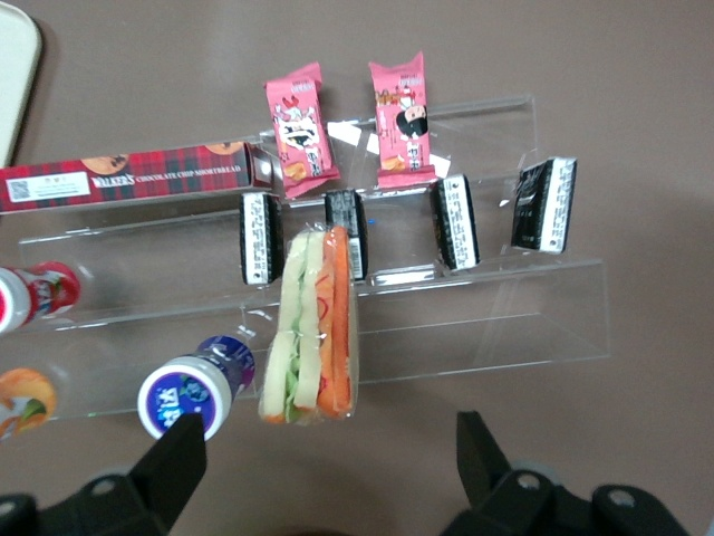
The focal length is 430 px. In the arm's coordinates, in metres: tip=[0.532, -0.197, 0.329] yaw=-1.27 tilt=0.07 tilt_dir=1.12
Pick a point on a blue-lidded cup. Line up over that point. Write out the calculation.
Blue-lidded cup: pixel (184, 393)
Spot straight below the gripper: (359, 328)
Gap right in the picture ≈ -0.107 m
Gap up in the picture ≈ -0.033 m
Picture right, in the arm's axes = (cos(yaw), sin(yaw)) = (cos(-1.27), sin(-1.27)) = (0.296, -0.955)
Picture up, in the arm's axes = (-sin(yaw), cos(yaw)) = (0.955, 0.296)
Move = gap right × picture right + gap up × picture up = -0.107 × (0.296, -0.955) + (-0.033) × (0.955, 0.296) = (-0.063, 0.092) m
Goal = tip + move = (0.532, -0.197) + (-0.063, 0.092) = (0.469, -0.105) m
Length of the move = √((-0.063)² + 0.092²) = 0.112 m
Already lined up (within 0.02 m)? 0.112 ≥ 0.02, so no
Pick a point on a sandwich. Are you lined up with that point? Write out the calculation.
Sandwich: pixel (314, 328)
Spot straight below the gripper: (359, 328)
Gap right in the picture ≈ -0.027 m
Gap up in the picture ≈ 0.004 m
Picture right, in the arm's axes = (cos(yaw), sin(yaw)) = (cos(-1.27), sin(-1.27)) = (0.296, -0.955)
Picture up, in the arm's axes = (-sin(yaw), cos(yaw)) = (0.955, 0.296)
Move = gap right × picture right + gap up × picture up = -0.027 × (0.296, -0.955) + 0.004 × (0.955, 0.296) = (-0.004, 0.027) m
Goal = tip + move = (0.532, -0.197) + (-0.004, 0.027) = (0.528, -0.170) m
Length of the move = √((-0.004)² + 0.027²) = 0.027 m
Lined up (within 0.02 m)? 0.027 ≥ 0.02, so no
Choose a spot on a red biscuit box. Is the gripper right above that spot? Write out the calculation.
Red biscuit box: pixel (123, 179)
Spot straight below the gripper: (359, 328)
Gap right in the picture ≈ -0.212 m
Gap up in the picture ≈ 0.117 m
Picture right, in the arm's axes = (cos(yaw), sin(yaw)) = (cos(-1.27), sin(-1.27)) = (0.296, -0.955)
Picture up, in the arm's axes = (-sin(yaw), cos(yaw)) = (0.955, 0.296)
Move = gap right × picture right + gap up × picture up = -0.212 × (0.296, -0.955) + 0.117 × (0.955, 0.296) = (0.049, 0.237) m
Goal = tip + move = (0.532, -0.197) + (0.049, 0.237) = (0.581, 0.040) m
Length of the move = √(0.049² + 0.237²) = 0.242 m
Lined up (within 0.02 m)? 0.242 ≥ 0.02, so no
